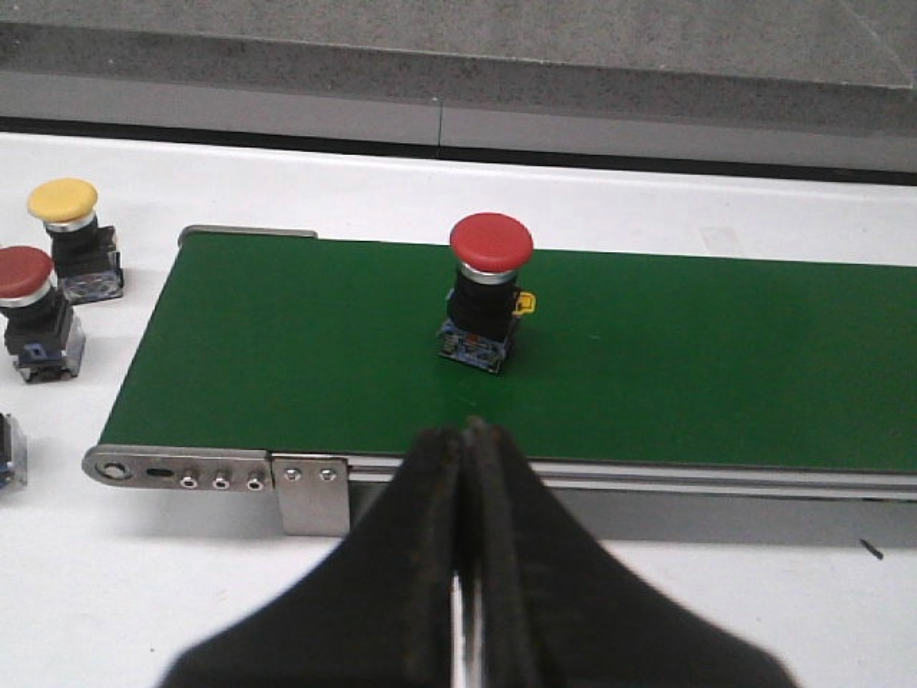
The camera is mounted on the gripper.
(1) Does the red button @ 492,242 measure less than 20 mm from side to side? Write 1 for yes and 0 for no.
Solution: 0
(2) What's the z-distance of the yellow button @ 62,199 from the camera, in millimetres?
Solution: 414
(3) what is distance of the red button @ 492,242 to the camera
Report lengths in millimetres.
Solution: 307
